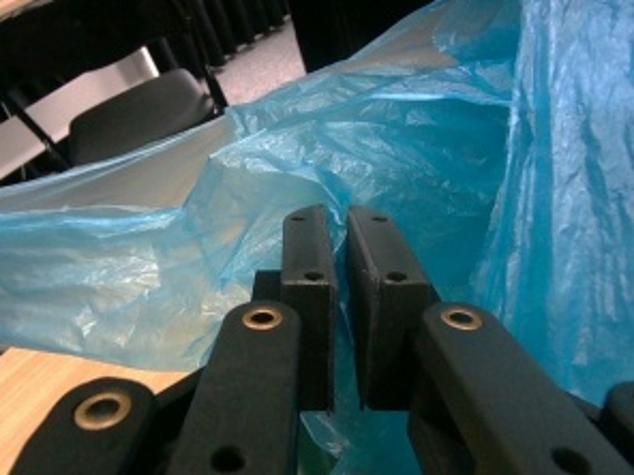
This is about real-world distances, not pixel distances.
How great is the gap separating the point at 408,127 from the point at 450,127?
13mm

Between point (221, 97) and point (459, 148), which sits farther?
point (221, 97)

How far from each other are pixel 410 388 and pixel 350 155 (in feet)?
0.264

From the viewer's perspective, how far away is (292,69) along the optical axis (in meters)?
2.161

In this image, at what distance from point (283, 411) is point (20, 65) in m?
1.075

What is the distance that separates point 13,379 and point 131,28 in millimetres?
788

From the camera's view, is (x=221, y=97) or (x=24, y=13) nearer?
(x=24, y=13)

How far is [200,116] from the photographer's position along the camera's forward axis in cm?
109.6

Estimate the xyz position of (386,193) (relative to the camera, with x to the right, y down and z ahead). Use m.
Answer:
(0.020, -0.013, 0.138)

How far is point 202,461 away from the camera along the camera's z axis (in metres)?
0.048

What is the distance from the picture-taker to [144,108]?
3.915 ft

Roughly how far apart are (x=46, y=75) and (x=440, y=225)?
1.039 m

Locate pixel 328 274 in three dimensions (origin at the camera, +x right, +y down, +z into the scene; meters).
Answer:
(0.002, 0.007, 0.083)

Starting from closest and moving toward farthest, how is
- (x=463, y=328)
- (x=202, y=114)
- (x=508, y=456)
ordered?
(x=508, y=456) < (x=463, y=328) < (x=202, y=114)

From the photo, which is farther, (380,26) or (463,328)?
(380,26)

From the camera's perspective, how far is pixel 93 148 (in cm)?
110.0

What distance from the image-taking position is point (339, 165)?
0.141 meters

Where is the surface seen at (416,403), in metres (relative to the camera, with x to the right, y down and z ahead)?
(0.016, 0.027, 0.077)

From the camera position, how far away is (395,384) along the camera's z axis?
3.26 inches

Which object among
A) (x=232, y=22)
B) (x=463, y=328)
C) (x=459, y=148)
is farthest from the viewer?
(x=232, y=22)

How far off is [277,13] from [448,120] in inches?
105.84

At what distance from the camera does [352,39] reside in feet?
4.757

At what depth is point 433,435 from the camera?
2.85 inches
